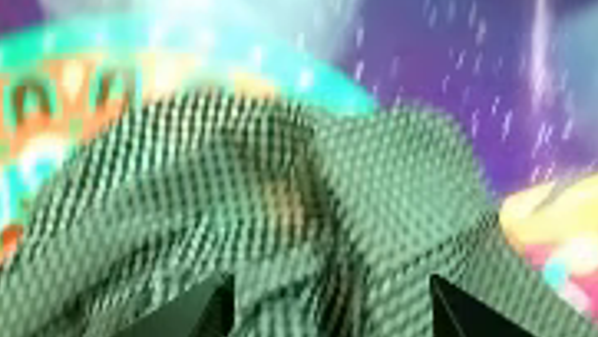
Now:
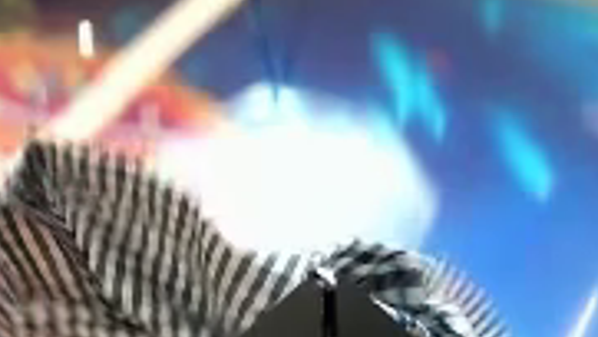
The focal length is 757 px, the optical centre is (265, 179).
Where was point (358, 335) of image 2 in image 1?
on the gripper
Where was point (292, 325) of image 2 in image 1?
on the gripper
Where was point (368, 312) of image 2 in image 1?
on the gripper
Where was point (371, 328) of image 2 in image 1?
on the gripper
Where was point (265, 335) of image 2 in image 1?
on the gripper
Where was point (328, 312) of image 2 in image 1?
on the gripper
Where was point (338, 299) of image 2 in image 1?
on the gripper
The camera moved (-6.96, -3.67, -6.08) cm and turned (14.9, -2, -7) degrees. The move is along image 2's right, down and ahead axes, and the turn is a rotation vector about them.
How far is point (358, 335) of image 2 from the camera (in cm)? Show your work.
Same point in image 1: it moves with the camera, so can't triangulate
Estimated depth: about 13.1 cm
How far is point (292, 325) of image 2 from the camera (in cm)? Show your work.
Same point in image 1: it moves with the camera, so can't triangulate
Estimated depth: about 13.4 cm
